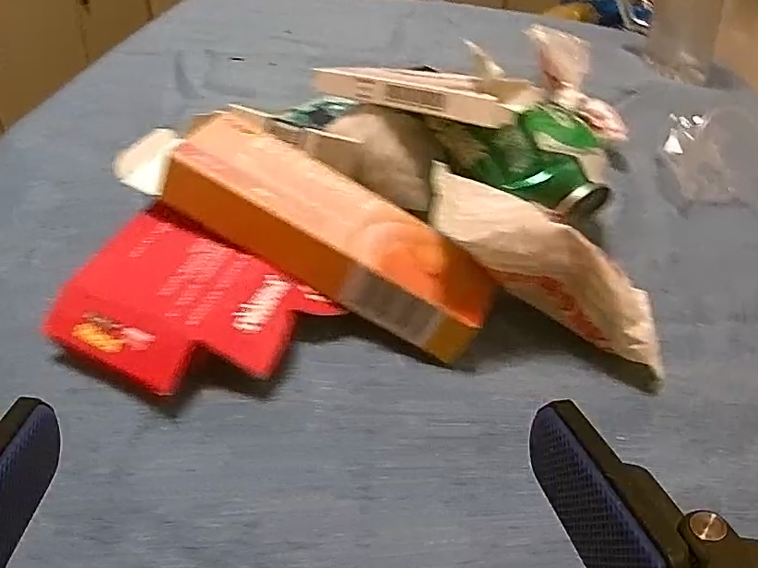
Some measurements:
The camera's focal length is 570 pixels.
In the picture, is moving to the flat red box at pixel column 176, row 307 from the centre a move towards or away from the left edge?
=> towards
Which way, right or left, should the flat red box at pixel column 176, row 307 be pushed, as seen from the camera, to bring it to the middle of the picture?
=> right
